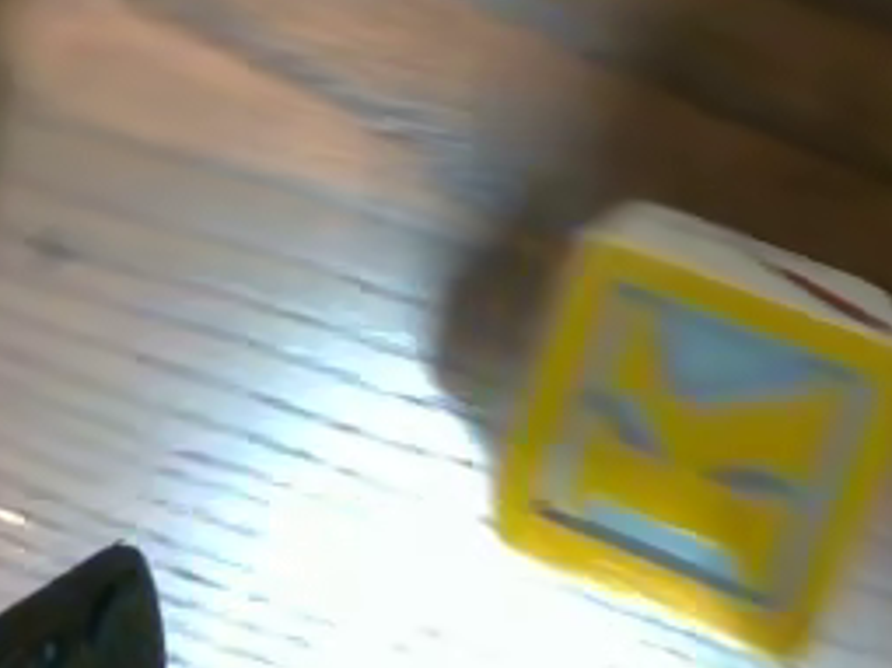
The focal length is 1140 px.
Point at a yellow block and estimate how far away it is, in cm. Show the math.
Pixel: (729, 375)
Endpoints: (541, 354), (877, 492)
Size in pixels = √((877 − 541)² + (492 − 354)²) = 363 px
Real size ≈ 3.1 cm
Depth = focal length × real size / size in pixels = 1140 × 3.1 / 363 = 9.7 cm
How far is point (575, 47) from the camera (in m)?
0.123
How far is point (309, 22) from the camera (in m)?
0.128
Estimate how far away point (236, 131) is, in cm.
13.1
